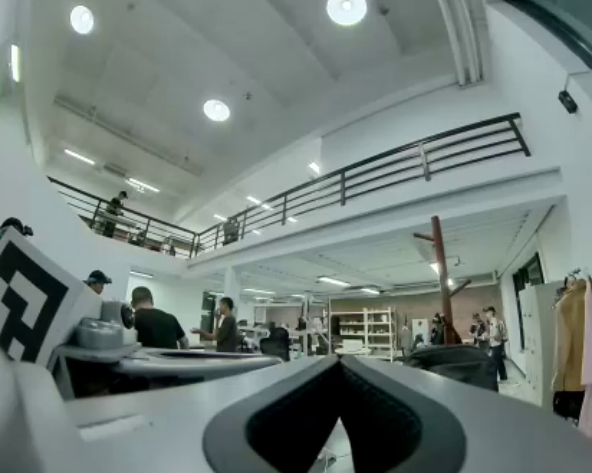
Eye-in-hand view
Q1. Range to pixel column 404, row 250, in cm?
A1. Approx. 349.9 cm.

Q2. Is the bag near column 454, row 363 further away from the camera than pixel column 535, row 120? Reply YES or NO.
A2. NO.

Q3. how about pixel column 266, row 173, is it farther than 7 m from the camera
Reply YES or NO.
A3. NO.

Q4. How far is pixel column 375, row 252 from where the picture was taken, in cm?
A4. Approx. 369.5 cm.

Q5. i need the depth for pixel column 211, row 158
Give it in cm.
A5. Approx. 611.0 cm.

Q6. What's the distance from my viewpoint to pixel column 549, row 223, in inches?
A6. Approx. 59.1 in.

